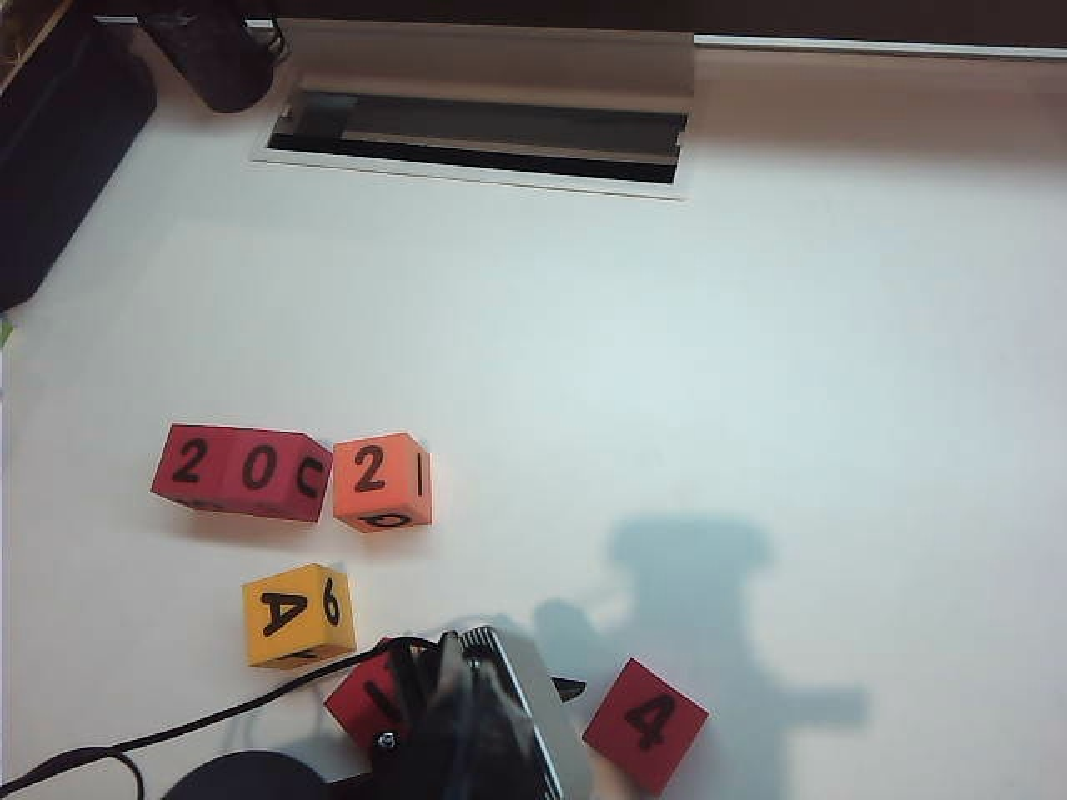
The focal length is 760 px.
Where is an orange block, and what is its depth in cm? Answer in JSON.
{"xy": [384, 470], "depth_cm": 49.5}
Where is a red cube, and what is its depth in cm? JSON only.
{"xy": [646, 724], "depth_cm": 41.1}
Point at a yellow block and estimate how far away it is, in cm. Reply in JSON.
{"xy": [297, 609], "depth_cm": 47.0}
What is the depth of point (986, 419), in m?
0.490
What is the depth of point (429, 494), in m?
0.528
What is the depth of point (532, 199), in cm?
62.2
